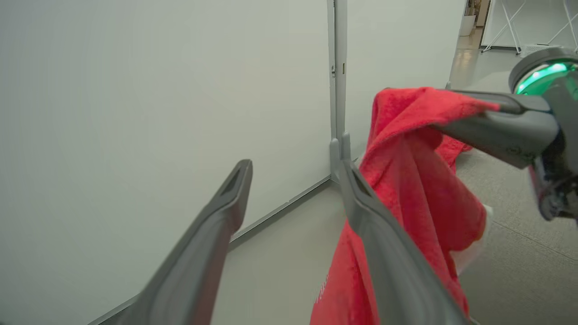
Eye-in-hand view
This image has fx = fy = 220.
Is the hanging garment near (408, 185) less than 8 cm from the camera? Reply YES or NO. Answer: NO
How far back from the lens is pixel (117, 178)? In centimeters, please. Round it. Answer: 44
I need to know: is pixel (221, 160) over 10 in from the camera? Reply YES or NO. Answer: YES
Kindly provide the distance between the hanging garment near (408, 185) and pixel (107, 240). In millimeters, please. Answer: 620
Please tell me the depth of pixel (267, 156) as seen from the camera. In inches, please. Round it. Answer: 27
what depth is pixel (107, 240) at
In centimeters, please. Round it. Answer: 47
